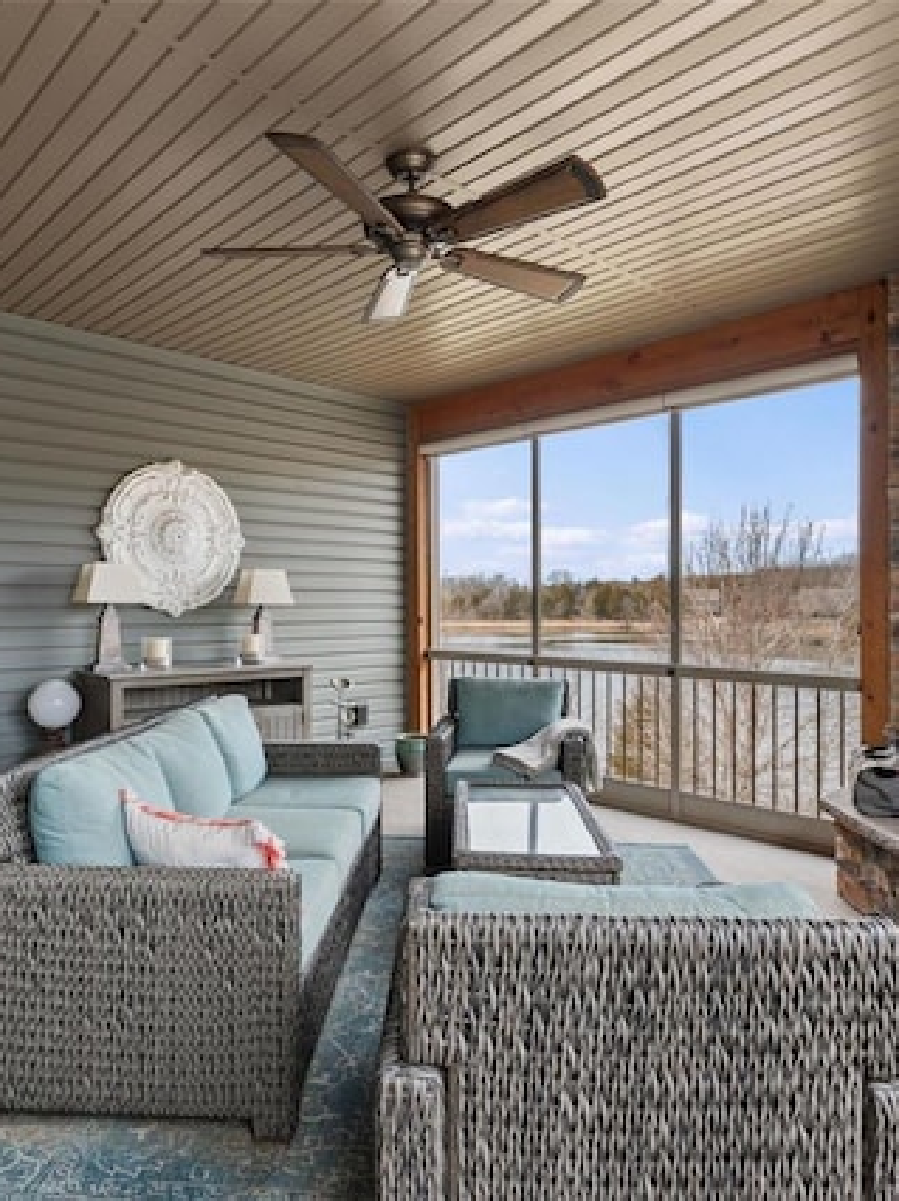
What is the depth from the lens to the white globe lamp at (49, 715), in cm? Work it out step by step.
Edges: (55, 677), (55, 746)
Physical size across the view ≈ 35.5 cm
Size in pixels = 746 − 677 = 69 px
Focal length ≈ 820 px
Depth = focal length × physical size ÷ size in pixels = 820 × 35.5 ÷ 69 = 421.9 cm
